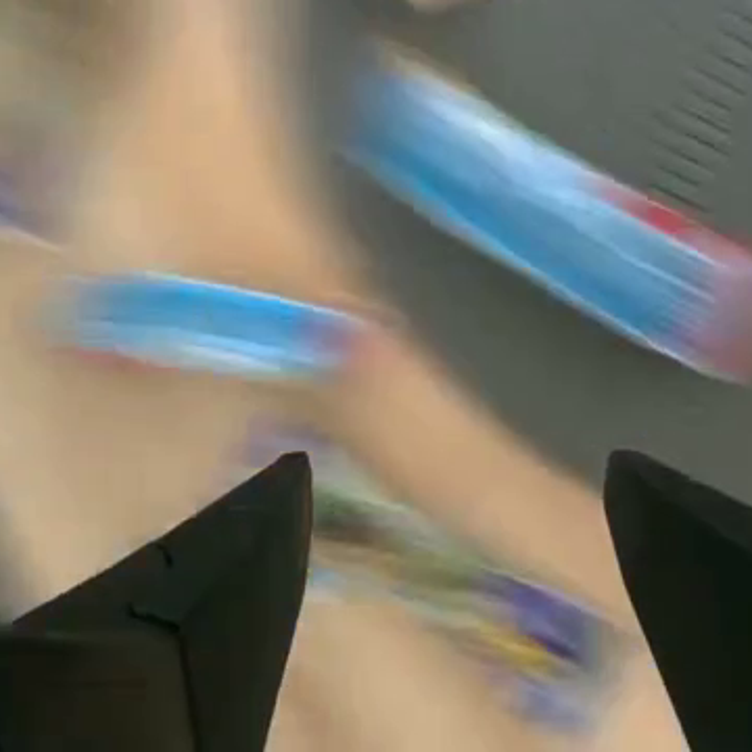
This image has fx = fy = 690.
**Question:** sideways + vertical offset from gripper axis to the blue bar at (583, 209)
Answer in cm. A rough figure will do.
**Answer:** You'd move 4 centimeters to the right and 3 centimeters up.

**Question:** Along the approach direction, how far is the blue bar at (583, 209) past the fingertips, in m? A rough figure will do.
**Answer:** 0.10 meters or so.

